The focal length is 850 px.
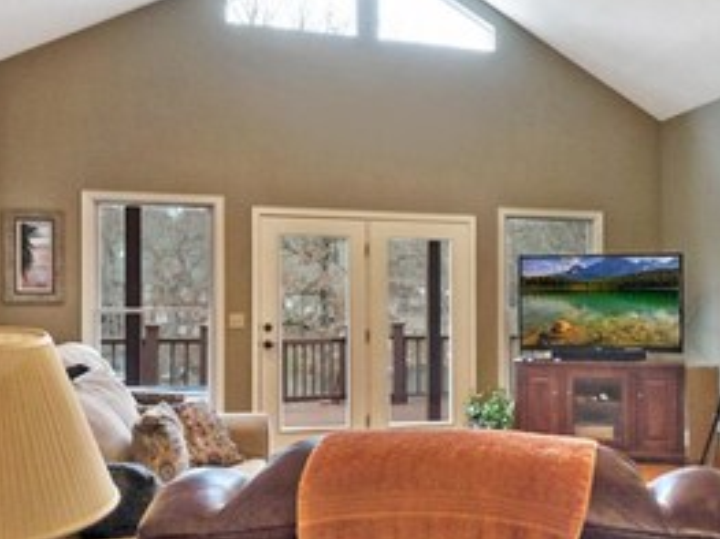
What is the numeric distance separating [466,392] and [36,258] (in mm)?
3450

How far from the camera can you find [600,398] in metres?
6.48

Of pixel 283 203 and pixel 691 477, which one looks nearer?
pixel 691 477

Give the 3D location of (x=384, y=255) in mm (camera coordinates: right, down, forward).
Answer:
(249, -109, 7165)

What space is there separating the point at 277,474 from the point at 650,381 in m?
5.61

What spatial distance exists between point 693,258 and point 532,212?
1.46 meters

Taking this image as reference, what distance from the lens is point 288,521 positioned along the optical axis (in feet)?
3.82

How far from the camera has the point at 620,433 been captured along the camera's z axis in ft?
20.9

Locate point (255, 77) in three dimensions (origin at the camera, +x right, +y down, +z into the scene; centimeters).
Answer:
(-77, -151, 704)

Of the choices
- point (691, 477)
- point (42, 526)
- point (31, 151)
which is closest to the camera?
point (691, 477)

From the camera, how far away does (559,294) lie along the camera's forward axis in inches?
263

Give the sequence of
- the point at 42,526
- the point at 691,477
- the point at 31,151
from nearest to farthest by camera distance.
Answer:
1. the point at 691,477
2. the point at 42,526
3. the point at 31,151

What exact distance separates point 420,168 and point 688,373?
109 inches

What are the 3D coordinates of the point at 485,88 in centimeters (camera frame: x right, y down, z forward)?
(112, -156, 731)

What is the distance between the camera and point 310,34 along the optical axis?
711 centimetres

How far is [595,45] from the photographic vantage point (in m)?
6.91

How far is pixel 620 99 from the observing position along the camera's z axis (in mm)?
7517

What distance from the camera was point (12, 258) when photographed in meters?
6.66

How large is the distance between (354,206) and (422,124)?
0.92 metres

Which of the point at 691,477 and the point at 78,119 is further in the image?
the point at 78,119

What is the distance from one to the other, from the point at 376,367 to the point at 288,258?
1.15 m

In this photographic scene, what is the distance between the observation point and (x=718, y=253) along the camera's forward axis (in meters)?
6.64
